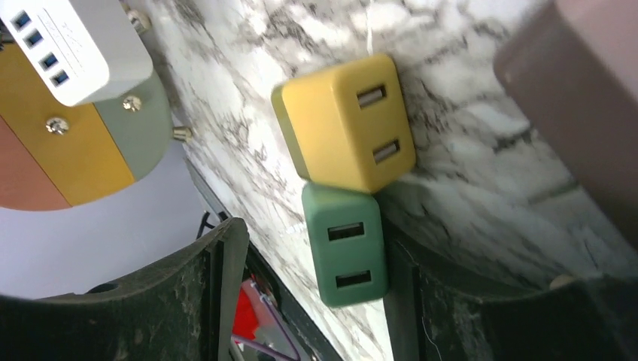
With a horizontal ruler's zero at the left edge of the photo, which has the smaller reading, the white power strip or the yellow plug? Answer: The white power strip
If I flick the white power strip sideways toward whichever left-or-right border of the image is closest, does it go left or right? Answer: Left
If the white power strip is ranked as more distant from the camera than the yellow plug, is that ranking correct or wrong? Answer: Correct
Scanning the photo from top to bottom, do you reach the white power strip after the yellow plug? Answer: No
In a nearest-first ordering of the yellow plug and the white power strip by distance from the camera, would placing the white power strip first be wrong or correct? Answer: Wrong
